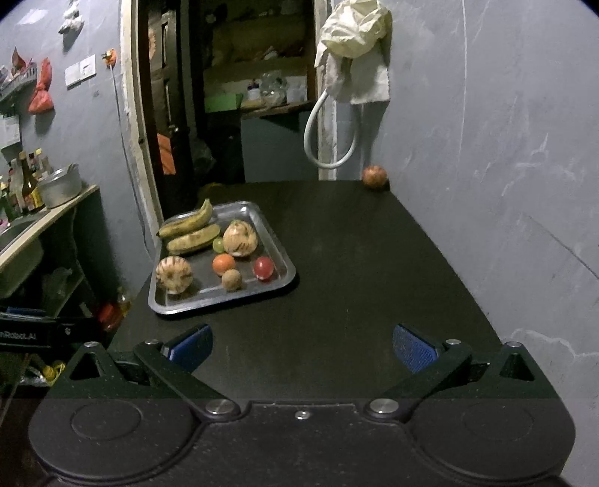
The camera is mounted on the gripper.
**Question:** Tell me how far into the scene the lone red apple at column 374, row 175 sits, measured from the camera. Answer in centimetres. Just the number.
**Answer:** 65.2

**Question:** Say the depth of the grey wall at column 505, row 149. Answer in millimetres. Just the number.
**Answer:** 249

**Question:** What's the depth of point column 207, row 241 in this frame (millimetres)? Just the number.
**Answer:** 452

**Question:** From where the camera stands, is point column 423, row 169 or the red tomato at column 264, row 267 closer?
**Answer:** red tomato at column 264, row 267

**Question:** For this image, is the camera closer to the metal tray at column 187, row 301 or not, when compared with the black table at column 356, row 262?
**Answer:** yes

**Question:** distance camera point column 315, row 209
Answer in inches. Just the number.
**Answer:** 22.9

